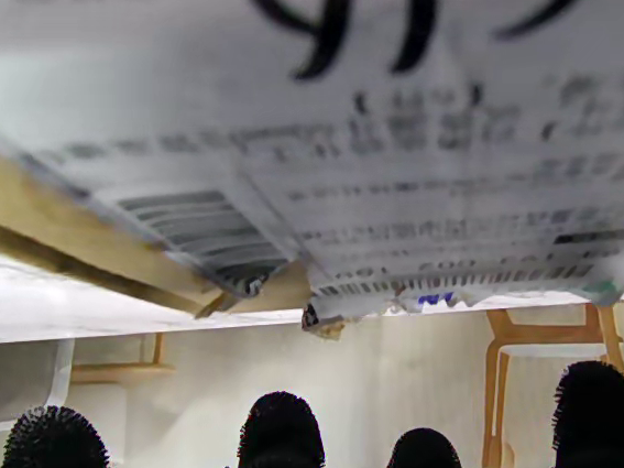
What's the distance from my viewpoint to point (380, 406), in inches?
around 23.9 inches
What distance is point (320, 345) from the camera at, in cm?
around 59.4 centimeters
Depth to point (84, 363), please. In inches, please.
around 22.3 inches
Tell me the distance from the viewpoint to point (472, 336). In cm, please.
around 65.1 centimeters
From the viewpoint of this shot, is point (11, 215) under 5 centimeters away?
no
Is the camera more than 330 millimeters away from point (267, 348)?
yes
